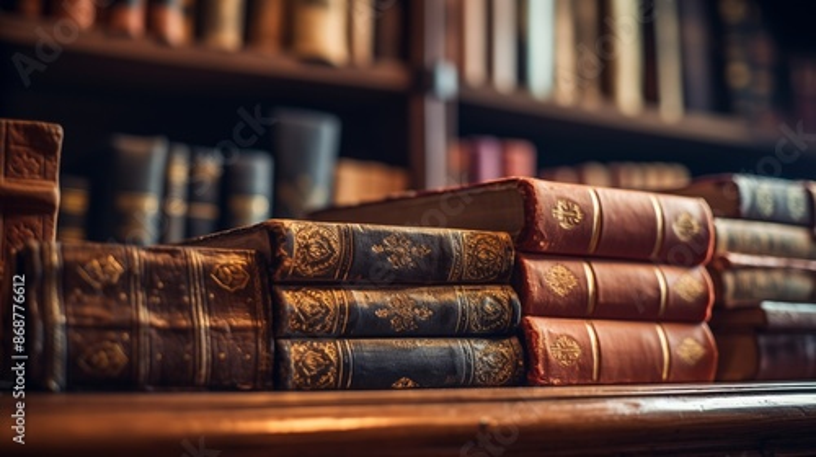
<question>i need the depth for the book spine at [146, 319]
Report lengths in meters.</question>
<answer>1.17</answer>
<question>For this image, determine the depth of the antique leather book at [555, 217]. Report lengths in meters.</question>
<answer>1.38</answer>
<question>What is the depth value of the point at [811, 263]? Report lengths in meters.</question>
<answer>1.64</answer>
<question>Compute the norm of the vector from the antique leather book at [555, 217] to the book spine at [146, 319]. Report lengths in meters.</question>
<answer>0.38</answer>
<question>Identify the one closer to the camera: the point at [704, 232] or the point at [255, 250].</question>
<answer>point at [255, 250]</answer>
